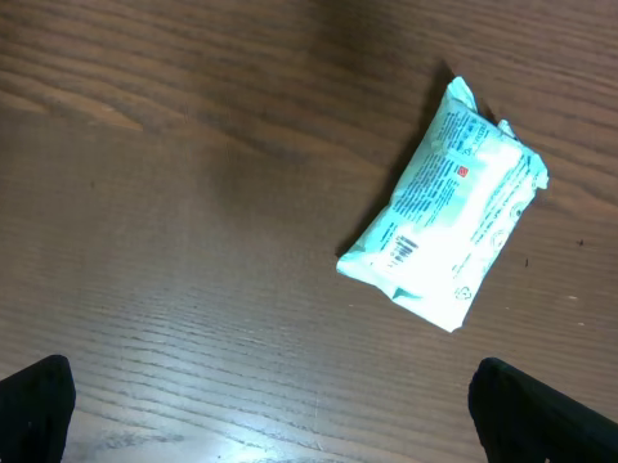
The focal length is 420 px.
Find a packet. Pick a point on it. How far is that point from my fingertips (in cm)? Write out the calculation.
Where the fingertips would meet: at (265, 380), depth ≈ 9.5 cm
Packet: at (425, 251), depth ≈ 23.9 cm
Forward = object depth − fingertip depth = 23.9 − 9.5 = 14.4 cm
Right of the fingertips ≈ 9.0 cm
Down from the fingertips ≈ -2.3 cm
Straight-line distance = √(forward² + right² + down²) = √(14.4² + 9.0² + (-2.3)²) = 17.1 cm
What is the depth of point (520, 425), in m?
0.078
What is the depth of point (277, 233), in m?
0.263
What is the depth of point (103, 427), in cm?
25.8
